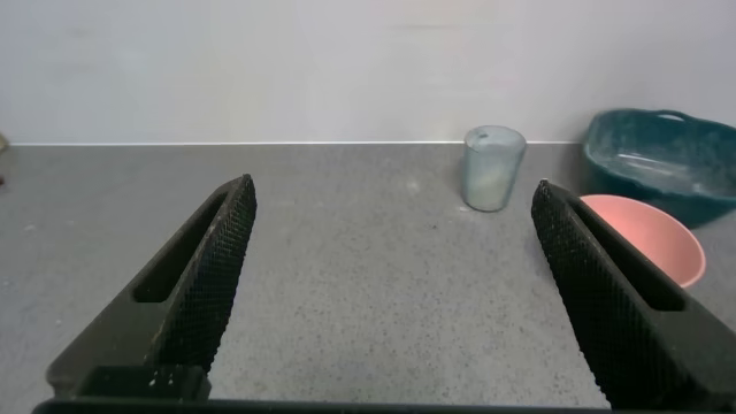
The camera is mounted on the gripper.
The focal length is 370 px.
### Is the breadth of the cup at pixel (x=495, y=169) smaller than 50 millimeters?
no

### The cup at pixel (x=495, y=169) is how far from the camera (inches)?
That's 20.2 inches.

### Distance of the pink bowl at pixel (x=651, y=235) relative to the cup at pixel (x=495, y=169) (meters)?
I'd say 0.199 meters.

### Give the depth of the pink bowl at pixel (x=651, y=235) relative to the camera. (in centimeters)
About 44.6 centimeters.

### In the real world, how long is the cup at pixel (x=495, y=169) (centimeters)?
Estimated 13.2 centimeters.

